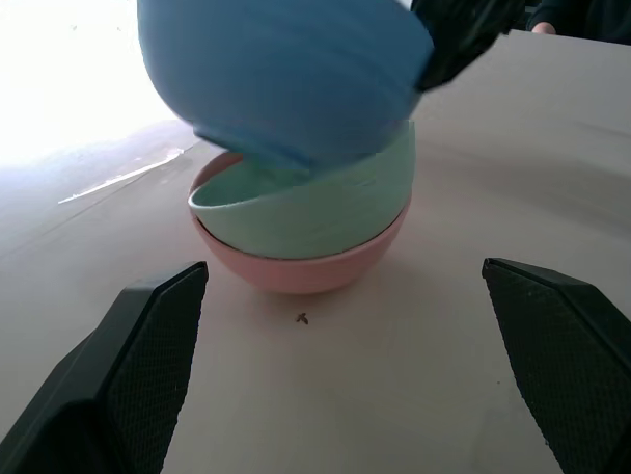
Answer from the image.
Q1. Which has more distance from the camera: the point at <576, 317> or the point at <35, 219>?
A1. the point at <35, 219>

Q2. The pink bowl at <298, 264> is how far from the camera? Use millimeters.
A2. approx. 190 mm

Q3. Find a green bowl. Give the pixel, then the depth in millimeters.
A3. <309, 200>, 172 mm

